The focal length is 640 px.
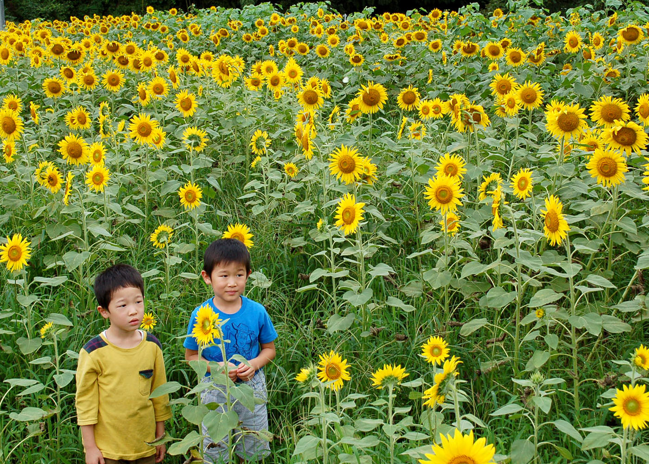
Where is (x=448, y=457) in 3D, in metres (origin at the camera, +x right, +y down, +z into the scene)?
(0.31, 0.57, 1.61)

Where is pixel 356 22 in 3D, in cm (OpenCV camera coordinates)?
(43, -278, 843)

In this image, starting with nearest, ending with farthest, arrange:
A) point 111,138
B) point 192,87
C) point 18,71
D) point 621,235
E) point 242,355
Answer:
point 242,355 < point 621,235 < point 111,138 < point 192,87 < point 18,71

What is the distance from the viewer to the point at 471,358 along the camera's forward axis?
329 centimetres

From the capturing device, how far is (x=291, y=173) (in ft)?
14.5

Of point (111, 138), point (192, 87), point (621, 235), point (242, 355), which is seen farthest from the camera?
point (192, 87)

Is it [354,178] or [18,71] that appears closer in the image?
[354,178]

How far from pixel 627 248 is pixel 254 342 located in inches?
84.6

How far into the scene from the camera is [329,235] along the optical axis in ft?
10.8

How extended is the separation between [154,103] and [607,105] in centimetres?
391

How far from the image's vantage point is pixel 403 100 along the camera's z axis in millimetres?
5066

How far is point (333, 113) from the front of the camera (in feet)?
17.0

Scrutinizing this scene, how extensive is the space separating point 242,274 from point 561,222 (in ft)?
4.69

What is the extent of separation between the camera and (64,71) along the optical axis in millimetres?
6215

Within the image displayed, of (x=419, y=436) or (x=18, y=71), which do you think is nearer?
(x=419, y=436)

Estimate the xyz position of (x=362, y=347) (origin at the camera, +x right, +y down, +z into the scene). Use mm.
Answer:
(203, 614, 3383)

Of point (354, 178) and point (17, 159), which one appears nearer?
point (354, 178)

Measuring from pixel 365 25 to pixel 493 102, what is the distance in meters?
2.95

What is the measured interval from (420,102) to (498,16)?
17.0ft

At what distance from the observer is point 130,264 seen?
4.23 metres

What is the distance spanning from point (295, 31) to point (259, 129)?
4255 mm

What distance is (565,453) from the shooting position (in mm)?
2344

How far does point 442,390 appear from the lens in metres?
2.12
